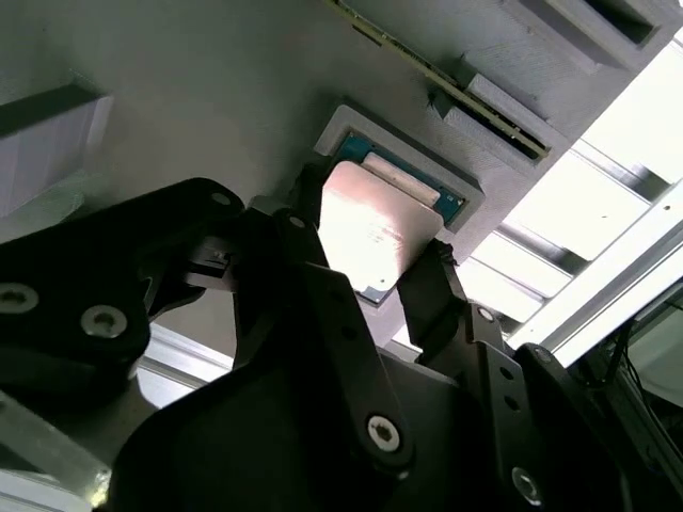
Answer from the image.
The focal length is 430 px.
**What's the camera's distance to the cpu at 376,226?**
14.5cm

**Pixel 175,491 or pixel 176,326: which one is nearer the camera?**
Pixel 175,491

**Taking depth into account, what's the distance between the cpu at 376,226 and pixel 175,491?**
10.7cm

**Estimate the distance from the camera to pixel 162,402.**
24.1cm

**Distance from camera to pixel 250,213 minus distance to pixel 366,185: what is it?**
-2.4cm

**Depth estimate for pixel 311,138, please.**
14.7cm

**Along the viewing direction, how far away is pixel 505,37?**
12.6cm

